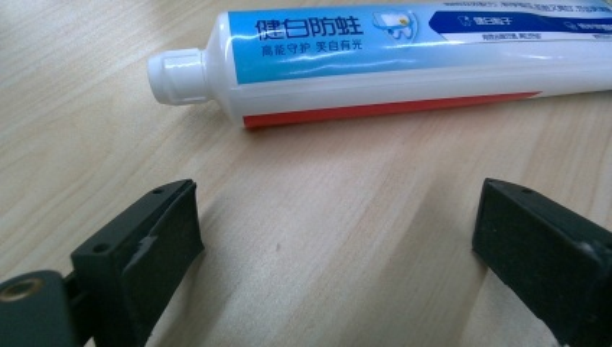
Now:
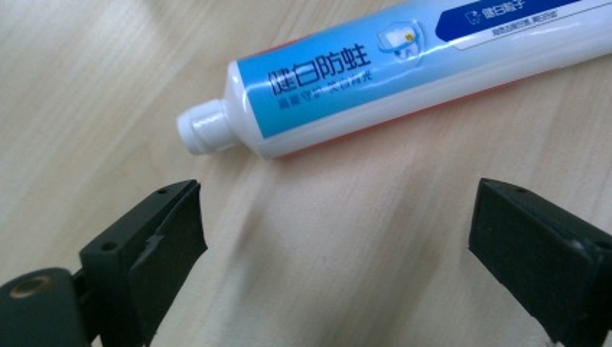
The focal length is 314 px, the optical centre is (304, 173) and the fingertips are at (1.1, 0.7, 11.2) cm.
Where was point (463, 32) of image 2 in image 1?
[455, 29]
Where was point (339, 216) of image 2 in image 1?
[306, 203]
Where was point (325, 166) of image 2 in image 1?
[300, 151]
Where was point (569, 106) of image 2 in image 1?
[550, 134]
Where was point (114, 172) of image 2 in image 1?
[63, 120]
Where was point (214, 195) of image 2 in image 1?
[168, 160]
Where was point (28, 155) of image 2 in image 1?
out of view
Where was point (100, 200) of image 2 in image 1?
[33, 145]
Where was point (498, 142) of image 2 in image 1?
[481, 155]
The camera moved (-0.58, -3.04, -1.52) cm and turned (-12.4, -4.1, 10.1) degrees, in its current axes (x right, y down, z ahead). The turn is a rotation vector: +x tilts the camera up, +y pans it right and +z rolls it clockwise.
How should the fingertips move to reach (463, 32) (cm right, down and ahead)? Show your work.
Match in image 1: (455, 29)
Lens distortion: small
Without the rotation = (455, 29) rotated by (12.4, 4.1, -10.1) degrees = (469, -105)
Disparity in y = -105 - 32 = -137 px
Pixels from centre = -105 - 173 = -278 px
Depth = (focal length * move down - pixels from centre * move ahead) / disparity = (314 * (-3.04) - (-278) * (-1.52)) / (-137) = (-954.56 - 422.56) / (-137) = -1377.12 / (-137) = 10.1 cm
Right of the camera = (x - centre x) * depth / focal length = (463 - 304) * 10.1 / 314 = 5.1 cm
Down from the camera = (y - centre y) * depth / focal length = (32 - 173) * 10.1 / 314 = -4.5 cm
From the fingertips = (right, down, depth) - fingertips = (5.1, -4.5, 10.1) - (1.1, 0.7, 11.2) = (4.0, -5.2, -1.1) cm
Would closing now pinch that exact spot? no
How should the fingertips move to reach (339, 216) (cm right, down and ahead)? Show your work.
Match in image 1: (306, 203)
Lens distortion: small
Without the rotation = (306, 203) rotated by (12.4, 4.1, -10.1) degrees = (328, 132)
Disparity in y = 132 - 216 = -84 px
Pixels from centre = 132 - 173 = -41 px
Depth = (focal length * move down - pixels from centre * move ahead) / disparity = (314 * (-3.04) - (-41) * (-1.52)) / (-84) = (-954.56 - 62.32) / (-84) = -1016.88 / (-84) = 12.1 cm
Right of the camera = (x - centre x) * depth / focal length = (339 - 304) * 12.1 / 314 = 1.3 cm
Down from the camera = (y - centre y) * depth / focal length = (216 - 173) * 12.1 / 314 = 1.7 cm
From the fingertips = (right, down, depth) - fingertips = (1.3, 1.7, 12.1) - (1.1, 0.7, 11.2) = (0.2, 1.0, 0.9) cm
Would closing now pinch that exact spot? maybe
